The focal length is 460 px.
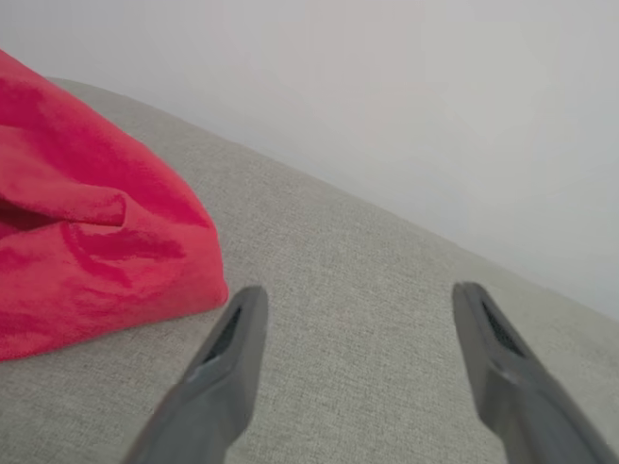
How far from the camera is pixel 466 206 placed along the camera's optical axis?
0.574 m

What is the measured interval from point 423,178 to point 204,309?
0.379m

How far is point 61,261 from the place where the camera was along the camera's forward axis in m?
0.220

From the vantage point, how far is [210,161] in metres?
0.398

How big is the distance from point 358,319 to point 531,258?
398mm

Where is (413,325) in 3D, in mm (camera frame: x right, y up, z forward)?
(71, -64, 313)

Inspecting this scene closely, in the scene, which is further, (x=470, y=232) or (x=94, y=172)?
(x=470, y=232)

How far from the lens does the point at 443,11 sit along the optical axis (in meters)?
0.465

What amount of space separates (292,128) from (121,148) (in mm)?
313

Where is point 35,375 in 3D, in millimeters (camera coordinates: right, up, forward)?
(-119, -63, 215)

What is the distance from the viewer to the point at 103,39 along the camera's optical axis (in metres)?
0.577

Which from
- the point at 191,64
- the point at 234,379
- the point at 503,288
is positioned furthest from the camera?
the point at 191,64

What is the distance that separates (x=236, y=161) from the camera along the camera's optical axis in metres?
0.412

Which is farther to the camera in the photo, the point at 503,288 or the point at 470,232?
the point at 470,232

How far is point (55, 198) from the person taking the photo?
0.743ft

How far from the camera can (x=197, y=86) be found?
22.67 inches

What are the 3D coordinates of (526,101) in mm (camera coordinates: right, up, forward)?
(240, 146, 494)

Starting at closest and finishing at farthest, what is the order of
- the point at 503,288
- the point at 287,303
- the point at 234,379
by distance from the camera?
the point at 234,379 → the point at 287,303 → the point at 503,288

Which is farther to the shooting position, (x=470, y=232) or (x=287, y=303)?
(x=470, y=232)

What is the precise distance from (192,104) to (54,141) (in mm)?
324

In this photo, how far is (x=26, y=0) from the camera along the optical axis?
574mm

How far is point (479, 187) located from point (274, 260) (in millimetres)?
342

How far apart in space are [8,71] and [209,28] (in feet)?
0.904
